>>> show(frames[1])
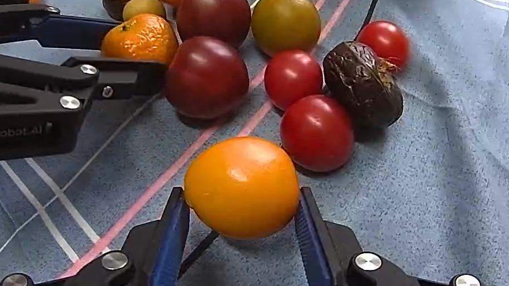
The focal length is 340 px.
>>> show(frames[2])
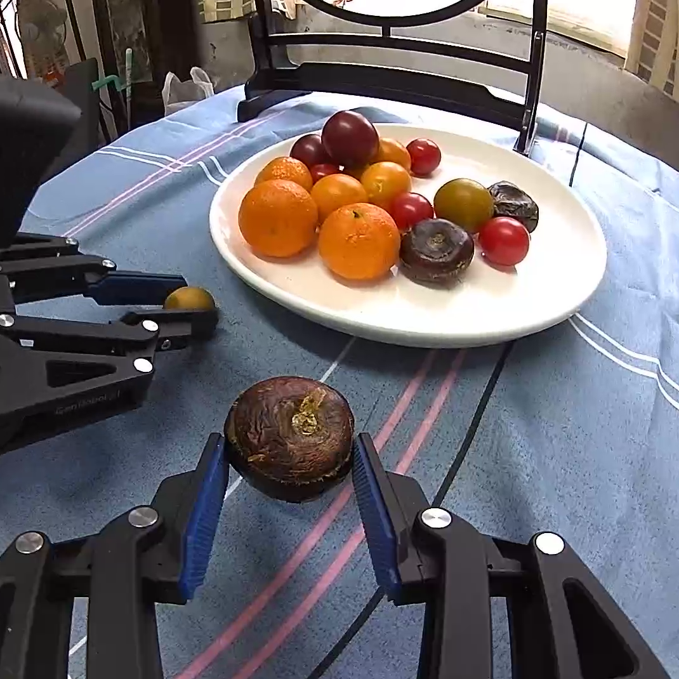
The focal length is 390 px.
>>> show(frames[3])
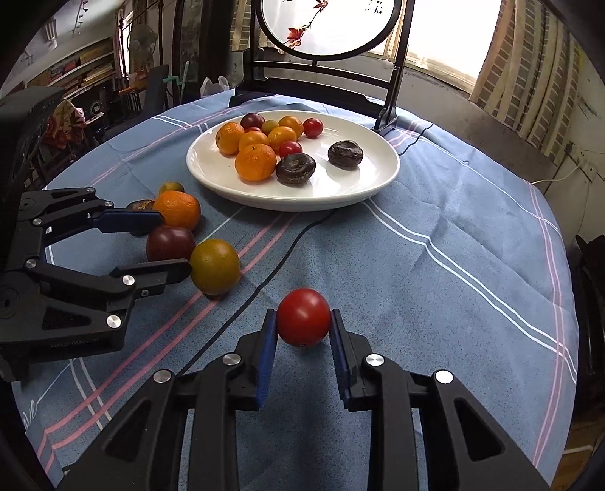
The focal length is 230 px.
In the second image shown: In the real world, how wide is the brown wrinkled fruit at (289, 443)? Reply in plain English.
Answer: The estimated width of the brown wrinkled fruit at (289, 443) is 4.1 cm.
